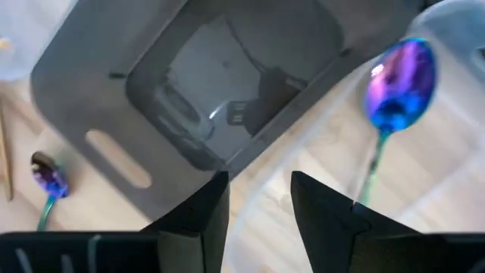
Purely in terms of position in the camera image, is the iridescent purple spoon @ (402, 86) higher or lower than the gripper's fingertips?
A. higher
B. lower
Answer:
A. higher
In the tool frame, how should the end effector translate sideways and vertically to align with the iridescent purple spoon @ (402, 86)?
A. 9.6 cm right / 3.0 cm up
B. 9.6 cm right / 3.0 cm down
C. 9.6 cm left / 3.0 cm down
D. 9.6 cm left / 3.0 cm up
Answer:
A. 9.6 cm right / 3.0 cm up
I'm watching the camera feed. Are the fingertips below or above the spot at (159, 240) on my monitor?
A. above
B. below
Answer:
A. above
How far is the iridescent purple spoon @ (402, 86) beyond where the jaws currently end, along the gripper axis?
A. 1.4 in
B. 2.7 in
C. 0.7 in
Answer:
B. 2.7 in
